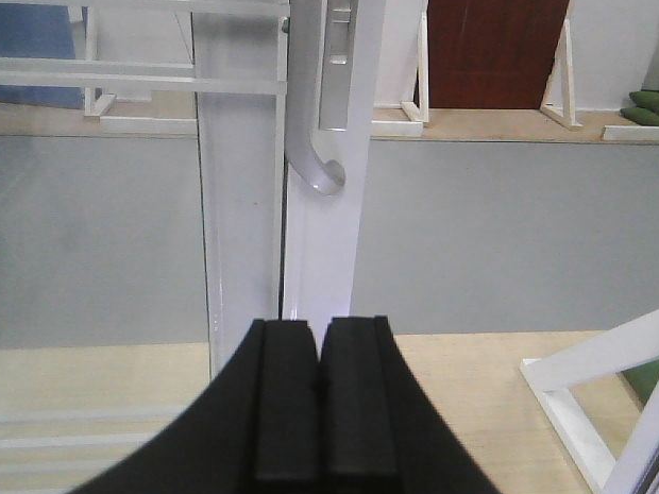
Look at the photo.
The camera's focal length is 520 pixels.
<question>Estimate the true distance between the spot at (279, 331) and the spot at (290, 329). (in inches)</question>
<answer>0.1in</answer>
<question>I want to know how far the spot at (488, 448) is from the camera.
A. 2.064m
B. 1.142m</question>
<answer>B</answer>
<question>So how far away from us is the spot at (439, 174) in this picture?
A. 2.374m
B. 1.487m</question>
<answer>A</answer>
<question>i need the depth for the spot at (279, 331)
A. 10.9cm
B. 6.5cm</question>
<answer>A</answer>
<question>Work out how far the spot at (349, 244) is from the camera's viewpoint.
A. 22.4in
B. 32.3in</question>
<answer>A</answer>
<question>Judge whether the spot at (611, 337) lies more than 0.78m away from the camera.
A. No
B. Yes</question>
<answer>B</answer>
